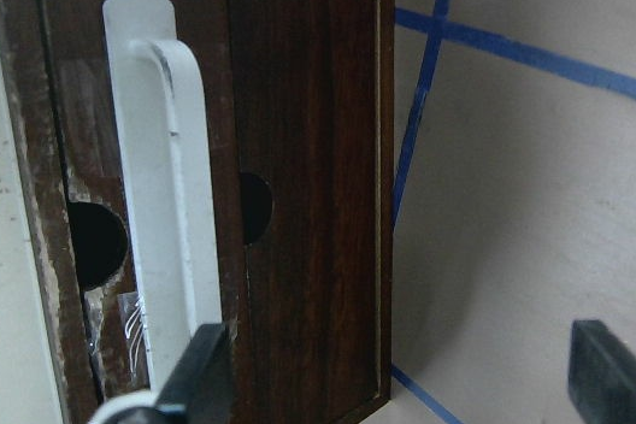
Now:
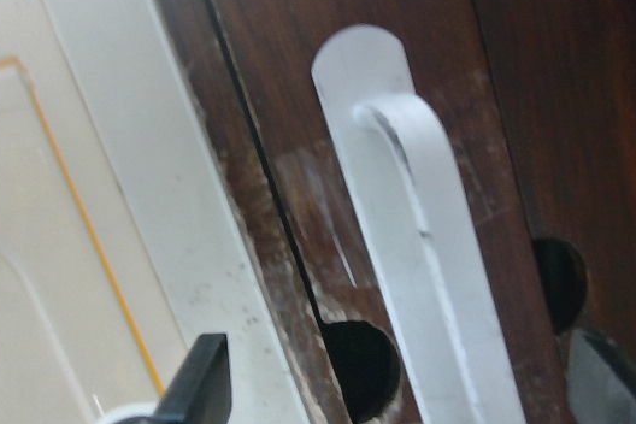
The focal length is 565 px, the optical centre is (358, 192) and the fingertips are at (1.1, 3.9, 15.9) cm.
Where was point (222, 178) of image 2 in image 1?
[6, 66]
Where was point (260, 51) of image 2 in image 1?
out of view
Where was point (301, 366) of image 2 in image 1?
[44, 232]
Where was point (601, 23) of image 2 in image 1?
[306, 38]
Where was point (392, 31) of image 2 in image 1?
out of view
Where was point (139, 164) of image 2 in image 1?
out of view
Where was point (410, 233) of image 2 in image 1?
[157, 140]
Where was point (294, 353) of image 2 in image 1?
[41, 220]
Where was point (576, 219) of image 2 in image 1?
[271, 165]
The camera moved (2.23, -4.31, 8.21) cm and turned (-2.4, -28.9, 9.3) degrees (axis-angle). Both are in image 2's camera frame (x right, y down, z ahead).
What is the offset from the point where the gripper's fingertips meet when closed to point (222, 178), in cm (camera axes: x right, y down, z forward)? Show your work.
Same point in image 1: (6, 66)
Lens distortion: small
Corrected for the turn = (6, 66) rotated by (2.4, 28.9, -9.3) degrees = (312, 91)
Disparity in x = 312 - 222 = 90 px
Pixels from centre = 312 - 358 = -46 px
Depth = (focal length · move right - pixels from centre · move ahead) / disparity = (565 · 2.23 - (-46) · 8.21) / 90 = (1259.95 - (-377.66)) / 90 = 1637.61 / 90 = 18.2 cm
Right of the camera = (x - centre x) · depth / focal length = (222 - 358) · 18.2 / 565 = -4.4 cm
Down from the camera = (y - centre y) · depth / focal length = (178 - 192) · 18.2 / 565 = -0.5 cm
Offset = (right, down, depth) - fingertips = (-4.4, -0.5, 18.2) - (1.1, 3.9, 15.9) = (-5.5, -4.4, 2.3) cm
Between the fingers? no
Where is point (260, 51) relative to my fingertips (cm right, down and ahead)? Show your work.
Same point in image 1: out of view, so can't triangulate
Estimated depth ≈ 17.7 cm
Right of the camera = (x - centre x) · depth / focal length = (260 - 358) · 17.7 / 565 = -3.1 cm
Down from the camera = (y - centre y) · depth / focal length = (51 - 192) · 17.7 / 565 = -4.4 cm
Offset = (right, down, depth) - fingertips = (-3.1, -4.4, 17.7) - (1.1, 3.9, 15.9) = (-4.2, -8.3, 1.8) cm
Between the fingers? no
